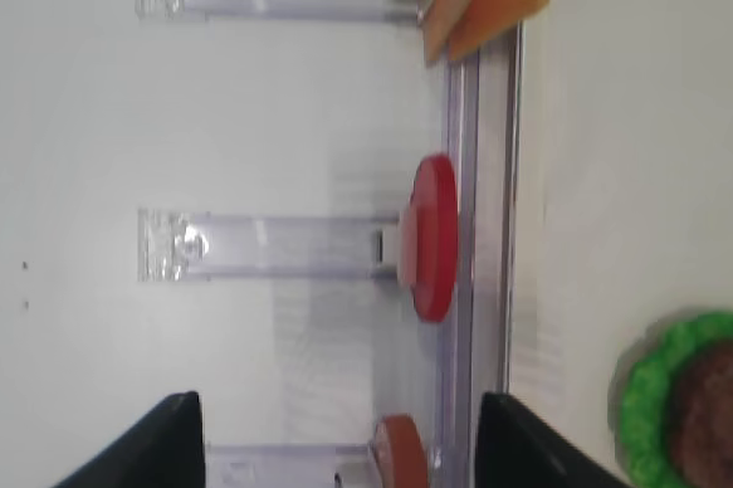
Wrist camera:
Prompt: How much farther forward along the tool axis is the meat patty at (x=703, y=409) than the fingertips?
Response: About 17.1cm

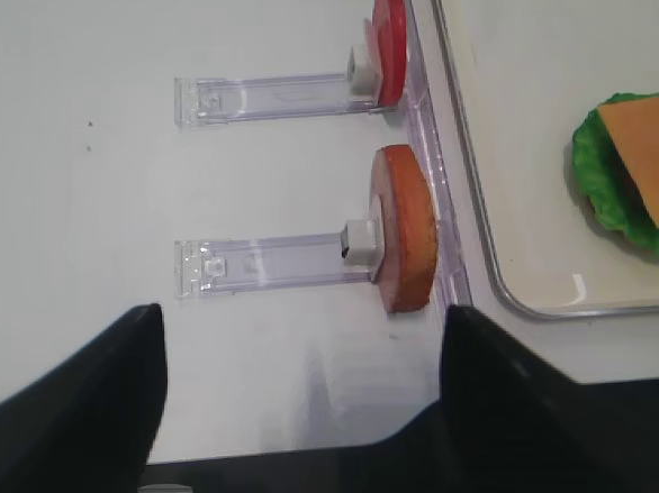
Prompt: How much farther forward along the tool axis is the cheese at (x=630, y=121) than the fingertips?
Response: About 23.5cm

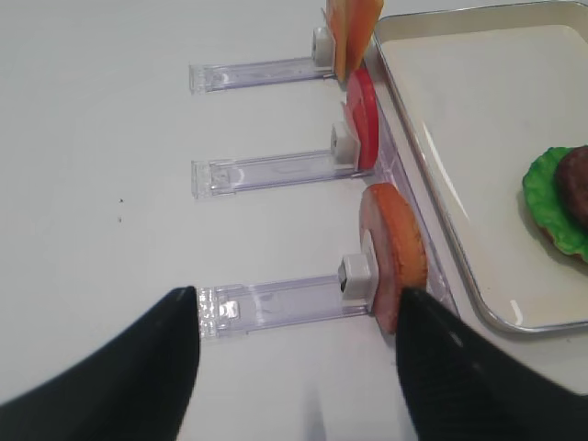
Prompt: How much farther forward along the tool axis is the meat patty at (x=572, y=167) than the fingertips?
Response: About 22.9cm

